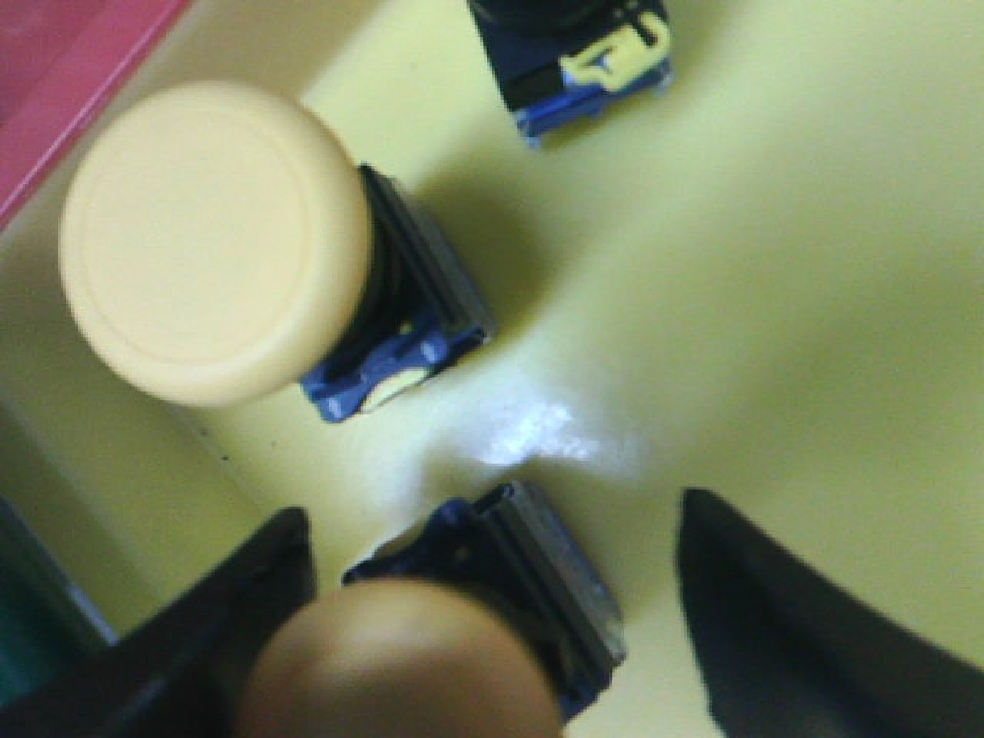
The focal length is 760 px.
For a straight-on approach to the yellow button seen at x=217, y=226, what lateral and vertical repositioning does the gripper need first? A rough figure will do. It needs 1 inch to the left and 2 inches up.
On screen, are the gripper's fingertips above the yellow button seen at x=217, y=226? No.
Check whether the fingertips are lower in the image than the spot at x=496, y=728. No.
